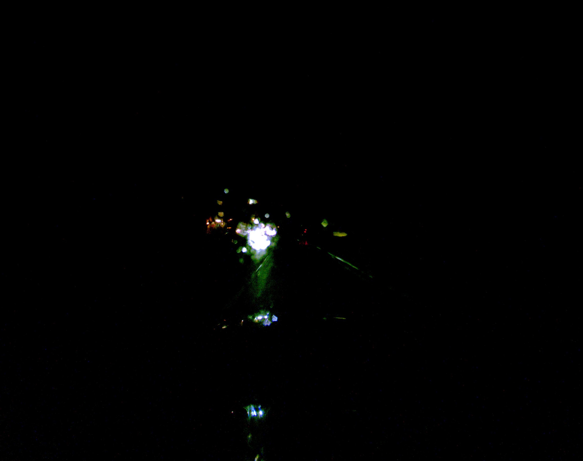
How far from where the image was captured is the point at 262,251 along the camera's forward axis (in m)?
17.4

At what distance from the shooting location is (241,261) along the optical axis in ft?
36.6

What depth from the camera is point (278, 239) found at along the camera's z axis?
77392mm

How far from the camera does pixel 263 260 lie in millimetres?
11385

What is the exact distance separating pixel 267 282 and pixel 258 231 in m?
54.3

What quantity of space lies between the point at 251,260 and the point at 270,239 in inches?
2598

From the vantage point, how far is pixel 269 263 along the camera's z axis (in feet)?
34.7

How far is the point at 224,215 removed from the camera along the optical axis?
6905 cm

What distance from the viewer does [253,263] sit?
1025cm

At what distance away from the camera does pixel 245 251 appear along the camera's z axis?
55.0 feet

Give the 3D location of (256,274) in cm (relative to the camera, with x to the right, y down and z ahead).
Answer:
(-137, 158, 774)

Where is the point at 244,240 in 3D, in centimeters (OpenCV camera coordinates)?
(-769, 161, 3262)

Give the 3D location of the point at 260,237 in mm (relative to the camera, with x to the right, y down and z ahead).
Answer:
(-9759, 2178, 60274)

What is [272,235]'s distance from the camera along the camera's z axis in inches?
3039
